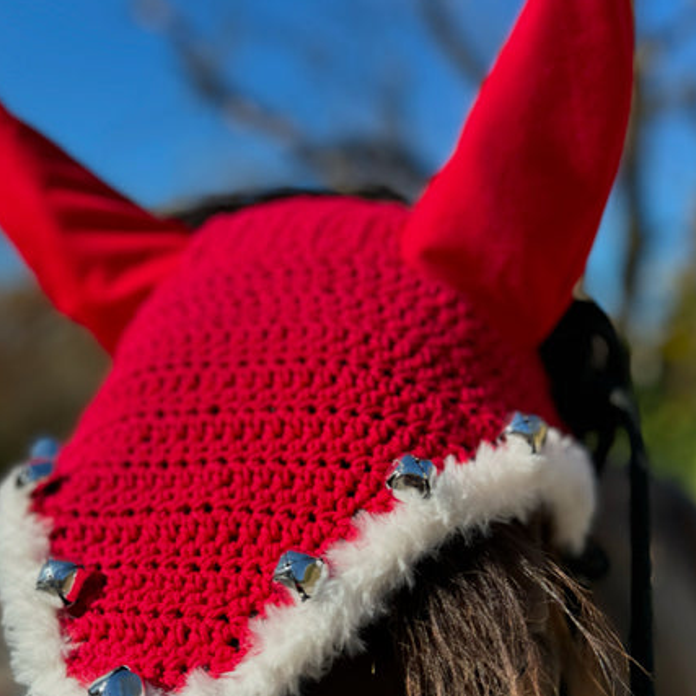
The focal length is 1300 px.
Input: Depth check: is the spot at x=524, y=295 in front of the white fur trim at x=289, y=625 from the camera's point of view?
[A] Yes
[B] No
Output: B
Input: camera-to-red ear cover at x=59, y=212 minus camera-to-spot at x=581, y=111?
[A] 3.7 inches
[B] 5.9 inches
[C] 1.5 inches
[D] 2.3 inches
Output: A
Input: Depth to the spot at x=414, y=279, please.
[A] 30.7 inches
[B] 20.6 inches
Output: B
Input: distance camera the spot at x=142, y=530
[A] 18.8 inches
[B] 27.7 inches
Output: A
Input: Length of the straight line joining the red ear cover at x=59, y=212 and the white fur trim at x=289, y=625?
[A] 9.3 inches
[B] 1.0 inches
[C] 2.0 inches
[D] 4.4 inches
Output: A
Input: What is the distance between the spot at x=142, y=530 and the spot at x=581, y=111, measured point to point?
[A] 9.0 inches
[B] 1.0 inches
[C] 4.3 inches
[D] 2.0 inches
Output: A
